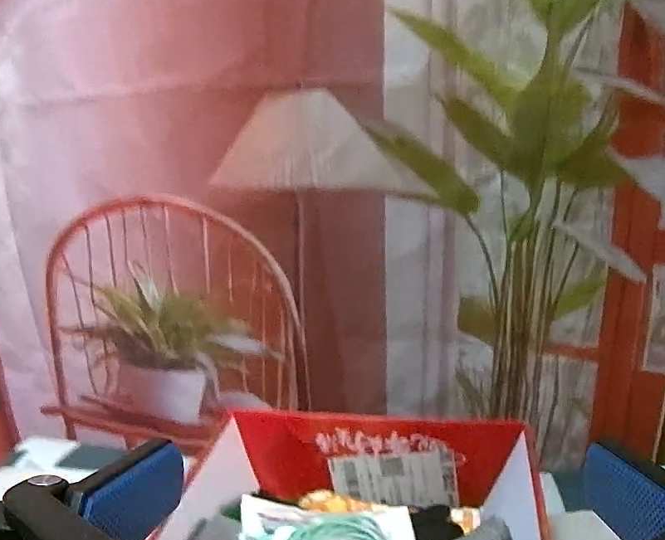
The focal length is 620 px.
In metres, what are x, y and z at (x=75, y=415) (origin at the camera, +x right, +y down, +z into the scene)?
(-0.441, 0.240, 0.976)

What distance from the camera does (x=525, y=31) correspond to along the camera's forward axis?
0.676m

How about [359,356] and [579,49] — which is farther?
[359,356]

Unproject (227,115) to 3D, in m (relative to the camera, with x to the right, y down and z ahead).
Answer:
(-0.136, -0.197, 0.773)

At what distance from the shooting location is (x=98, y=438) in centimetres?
97.9

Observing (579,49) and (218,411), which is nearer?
(579,49)

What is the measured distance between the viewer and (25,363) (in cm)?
96.4

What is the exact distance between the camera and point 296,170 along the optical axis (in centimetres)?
77.9

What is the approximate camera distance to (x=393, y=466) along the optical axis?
0.627 metres

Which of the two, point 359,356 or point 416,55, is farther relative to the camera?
point 359,356

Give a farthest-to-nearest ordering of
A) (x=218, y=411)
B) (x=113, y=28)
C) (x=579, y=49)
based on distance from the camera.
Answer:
(x=218, y=411)
(x=113, y=28)
(x=579, y=49)

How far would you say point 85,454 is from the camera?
80.5 cm

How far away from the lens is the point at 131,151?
2.665 feet

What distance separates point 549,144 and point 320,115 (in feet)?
0.920

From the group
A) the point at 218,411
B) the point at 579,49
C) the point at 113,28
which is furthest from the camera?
the point at 218,411

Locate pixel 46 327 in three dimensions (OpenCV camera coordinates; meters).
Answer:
(-0.464, 0.088, 0.931)

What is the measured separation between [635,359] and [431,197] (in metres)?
0.351

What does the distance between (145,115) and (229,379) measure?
0.390 metres

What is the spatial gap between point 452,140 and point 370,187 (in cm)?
11.6

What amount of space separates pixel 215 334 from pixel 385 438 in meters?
0.343

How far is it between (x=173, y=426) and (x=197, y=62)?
1.784 ft

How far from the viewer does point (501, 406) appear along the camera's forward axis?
0.822 metres

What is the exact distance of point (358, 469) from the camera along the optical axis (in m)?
0.636
